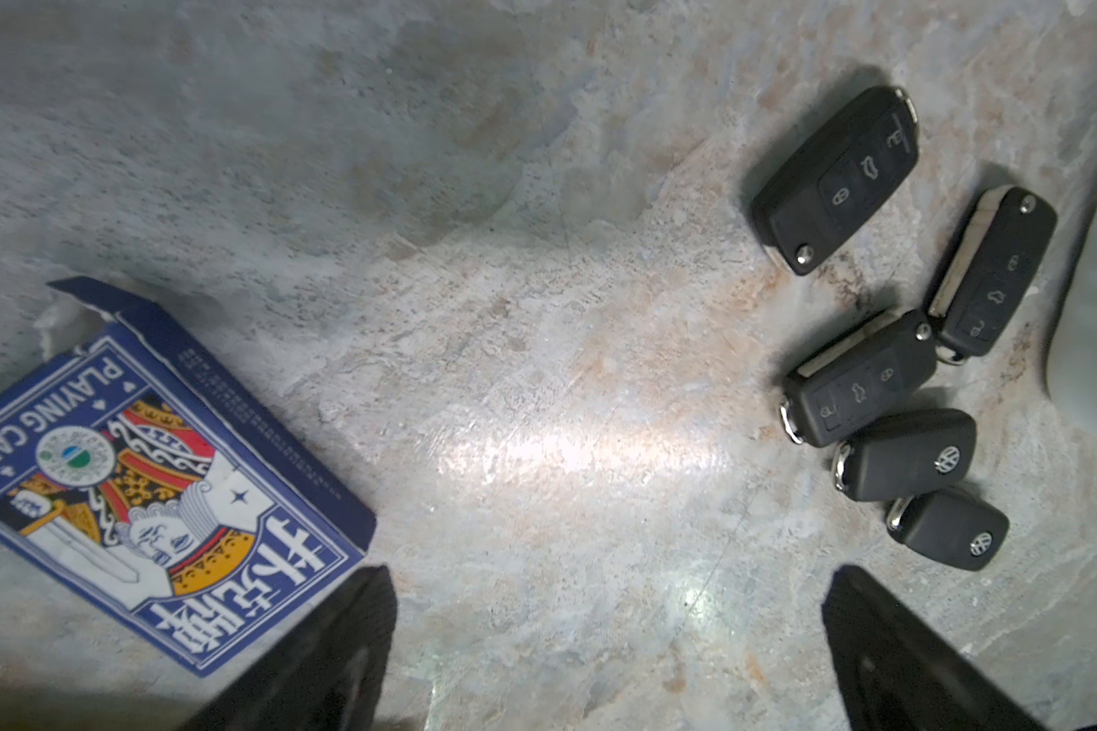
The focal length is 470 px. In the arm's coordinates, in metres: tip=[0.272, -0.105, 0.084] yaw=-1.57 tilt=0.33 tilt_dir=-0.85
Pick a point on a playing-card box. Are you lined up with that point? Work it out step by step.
Playing-card box: at (143, 496)
Where the gripper would land: (552, 418)
Offset right in the image: about -0.110 m
Offset up in the image: about 0.001 m
Image right, in the arm's axes = (cos(yaw), sin(yaw)) = (cos(-1.57), sin(-1.57)) = (0.001, -1.000)
Image up, in the arm's axes = (-sin(yaw), cos(yaw)) = (1.000, 0.001)
Move = offset right * image right + offset up * image up = -0.110 * (0.001, -1.000) + 0.001 * (1.000, 0.001) = (0.001, 0.110) m
Target = tip + move = (0.272, -0.105) + (0.001, 0.110) = (0.273, 0.005) m
Length of the move = sqrt(0.001^2 + 0.110^2) = 0.110 m
Lined up (within 0.02 m)? 0.110 >= 0.02, so no
